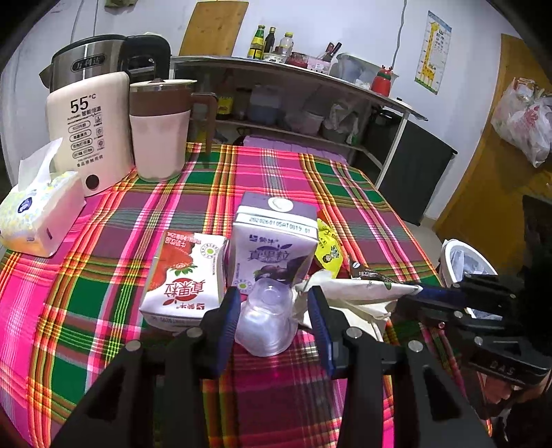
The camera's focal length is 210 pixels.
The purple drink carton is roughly 5cm across.
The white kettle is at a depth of 18cm.
